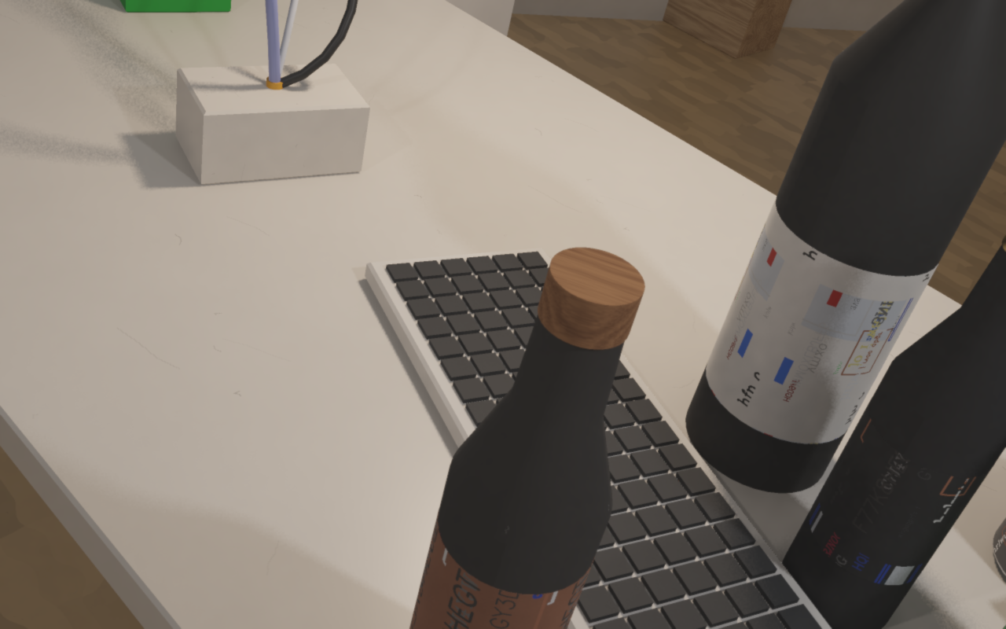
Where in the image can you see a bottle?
[536, 464]

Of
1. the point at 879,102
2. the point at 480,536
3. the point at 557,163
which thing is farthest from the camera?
the point at 557,163

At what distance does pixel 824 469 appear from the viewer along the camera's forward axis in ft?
2.03

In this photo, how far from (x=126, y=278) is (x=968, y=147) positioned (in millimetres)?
471

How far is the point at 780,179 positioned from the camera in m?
2.79

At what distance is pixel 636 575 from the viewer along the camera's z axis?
519 millimetres

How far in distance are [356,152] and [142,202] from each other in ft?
0.52

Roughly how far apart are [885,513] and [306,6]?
755mm

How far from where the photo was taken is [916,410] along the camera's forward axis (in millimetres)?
462

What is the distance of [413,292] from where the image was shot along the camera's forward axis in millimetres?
661

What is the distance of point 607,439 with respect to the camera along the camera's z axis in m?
0.59

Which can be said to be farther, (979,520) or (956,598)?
(979,520)

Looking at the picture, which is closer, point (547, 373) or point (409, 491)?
point (547, 373)

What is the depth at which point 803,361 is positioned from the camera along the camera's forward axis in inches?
21.78

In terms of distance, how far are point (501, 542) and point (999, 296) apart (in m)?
0.23

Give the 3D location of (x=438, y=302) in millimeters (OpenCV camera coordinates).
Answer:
(-40, -8, 659)

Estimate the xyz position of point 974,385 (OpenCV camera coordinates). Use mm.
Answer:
(200, 30, 449)

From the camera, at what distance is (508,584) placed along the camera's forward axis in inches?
14.39
